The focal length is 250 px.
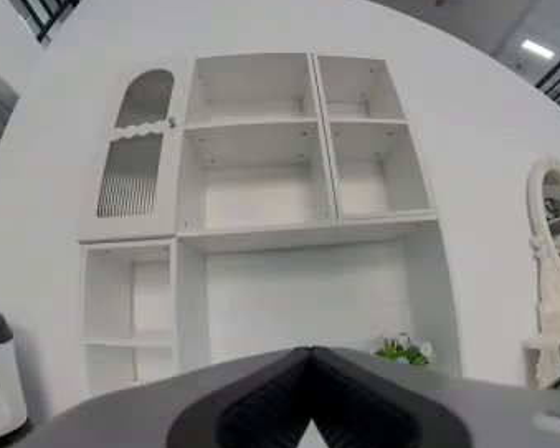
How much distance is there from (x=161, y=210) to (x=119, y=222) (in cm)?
11.9

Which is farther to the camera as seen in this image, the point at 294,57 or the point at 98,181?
the point at 294,57

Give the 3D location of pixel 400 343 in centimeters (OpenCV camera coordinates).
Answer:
(32.8, 33.4, 60.1)

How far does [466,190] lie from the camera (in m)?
0.907

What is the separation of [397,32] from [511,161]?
1.036m

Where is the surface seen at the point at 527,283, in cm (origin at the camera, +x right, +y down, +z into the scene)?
(110.1, 26.9, 78.4)

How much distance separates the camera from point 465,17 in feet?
11.035

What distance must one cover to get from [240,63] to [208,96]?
20.4 cm

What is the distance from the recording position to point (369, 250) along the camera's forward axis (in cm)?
82.5

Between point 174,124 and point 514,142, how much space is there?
164.5 centimetres

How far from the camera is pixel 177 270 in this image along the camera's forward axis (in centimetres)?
58.6

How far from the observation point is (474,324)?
74.8 cm

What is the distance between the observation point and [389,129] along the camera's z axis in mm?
720

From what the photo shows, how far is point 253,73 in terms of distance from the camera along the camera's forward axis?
0.862m

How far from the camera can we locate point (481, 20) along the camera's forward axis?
10.769 ft

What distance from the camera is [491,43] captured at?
3.668m

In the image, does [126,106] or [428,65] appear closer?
[126,106]

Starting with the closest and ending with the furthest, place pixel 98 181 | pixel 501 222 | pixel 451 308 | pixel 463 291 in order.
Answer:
pixel 451 308 < pixel 98 181 < pixel 463 291 < pixel 501 222

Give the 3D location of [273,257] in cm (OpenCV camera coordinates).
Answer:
(-2.3, 11.0, 82.7)

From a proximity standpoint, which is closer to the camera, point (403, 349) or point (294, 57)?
point (403, 349)

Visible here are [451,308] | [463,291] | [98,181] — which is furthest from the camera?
[463,291]

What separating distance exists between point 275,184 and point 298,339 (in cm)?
53.8

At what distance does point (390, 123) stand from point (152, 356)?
1.074 metres
